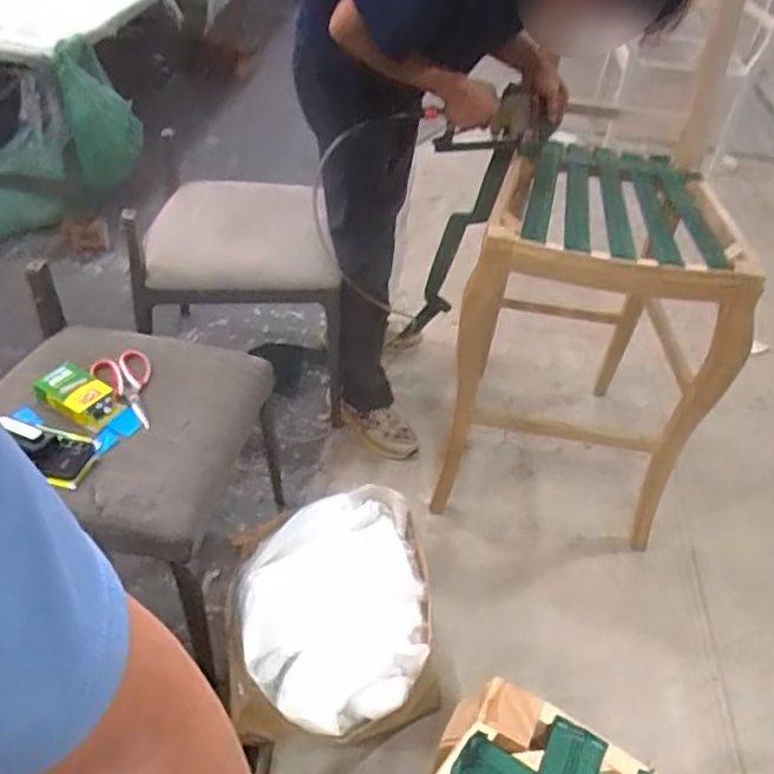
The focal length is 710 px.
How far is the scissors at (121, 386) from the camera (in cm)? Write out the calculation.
Edge pixels: (90, 366), (150, 428)
Physical span across the line of sight ≈ 15.3 cm
Apparent span = √((150 - 90)² + (428 - 366)²) = 86 px
Distance from the camera = focal length × physical span / apparent span = 710 × 15.3 / 86 = 126.3 cm
